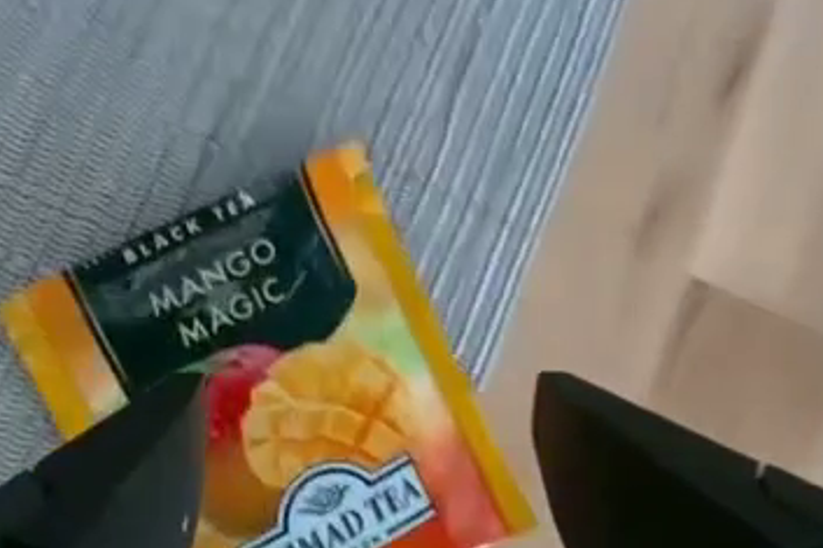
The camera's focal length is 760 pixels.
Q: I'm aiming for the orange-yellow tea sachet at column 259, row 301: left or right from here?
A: left
